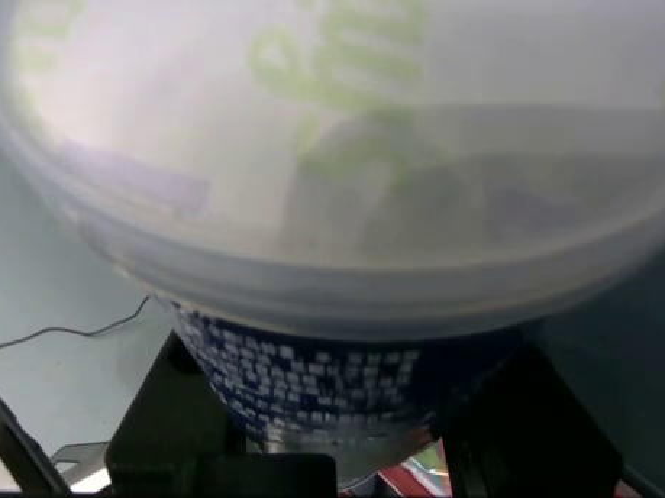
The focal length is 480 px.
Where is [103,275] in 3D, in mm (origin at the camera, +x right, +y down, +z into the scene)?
(-653, 78, 1319)

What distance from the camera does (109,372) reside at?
119.0 cm

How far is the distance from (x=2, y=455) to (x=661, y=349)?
0.47m

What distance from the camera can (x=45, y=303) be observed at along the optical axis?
4.226ft

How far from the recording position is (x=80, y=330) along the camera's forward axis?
124.3 cm

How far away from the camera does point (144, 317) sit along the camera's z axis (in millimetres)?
1251

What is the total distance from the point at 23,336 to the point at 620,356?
141.4 centimetres

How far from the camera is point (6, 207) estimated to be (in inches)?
57.18

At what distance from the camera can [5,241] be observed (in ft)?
4.57

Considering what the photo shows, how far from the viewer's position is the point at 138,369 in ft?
3.91

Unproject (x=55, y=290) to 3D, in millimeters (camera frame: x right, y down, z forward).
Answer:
(-789, 119, 1306)

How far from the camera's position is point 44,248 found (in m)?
1.38

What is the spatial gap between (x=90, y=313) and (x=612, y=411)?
1302 mm

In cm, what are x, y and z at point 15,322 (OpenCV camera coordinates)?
(-88.3, 20.5, 126.5)

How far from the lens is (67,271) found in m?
1.33
